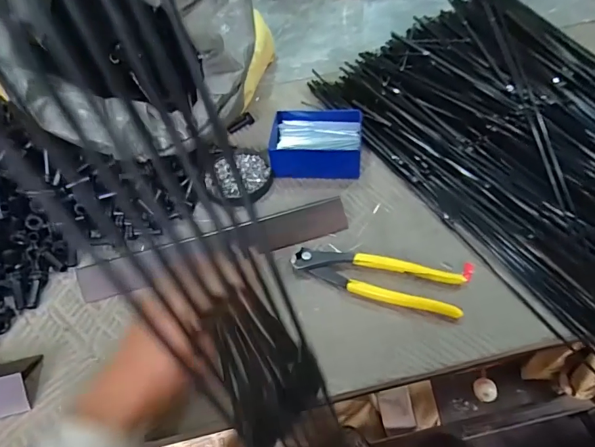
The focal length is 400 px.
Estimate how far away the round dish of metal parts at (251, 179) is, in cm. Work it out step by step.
Edge pixels: (204, 178), (273, 178)
True span across the view ≈ 8.4 cm
Span in pixels = 273 - 204 = 69 px
Distance from the camera = focal length · true span / span in pixels = 400 · 8.4 / 69 = 48.7 cm
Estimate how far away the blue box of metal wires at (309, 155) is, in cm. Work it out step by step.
Edge pixels: (268, 147), (360, 147)
True span across the view ≈ 11.5 cm
Span in pixels = 360 - 268 = 92 px
Distance from the camera = focal length · true span / span in pixels = 400 · 11.5 / 92 = 50.0 cm
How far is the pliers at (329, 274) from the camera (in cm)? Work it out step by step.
Edge pixels: (290, 260), (470, 279)
True span across the view ≈ 17.5 cm
Span in pixels = √((470 - 290)² + (279 - 260)²) = 181 px
Distance from the camera = focal length · true span / span in pixels = 400 · 17.5 / 181 = 38.7 cm
